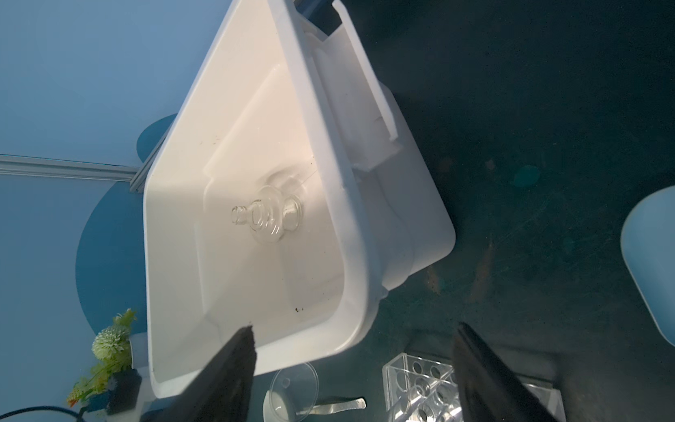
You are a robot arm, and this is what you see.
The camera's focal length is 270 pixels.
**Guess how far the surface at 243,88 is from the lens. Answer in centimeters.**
roughly 27.3 centimeters

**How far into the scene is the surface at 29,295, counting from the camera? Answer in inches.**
roughly 26.1 inches

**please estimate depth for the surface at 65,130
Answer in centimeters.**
roughly 60.0 centimeters

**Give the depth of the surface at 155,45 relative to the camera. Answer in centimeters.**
roughly 41.8 centimeters

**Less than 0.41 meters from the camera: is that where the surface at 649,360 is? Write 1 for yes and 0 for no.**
1

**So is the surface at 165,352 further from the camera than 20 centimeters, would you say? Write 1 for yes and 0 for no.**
1

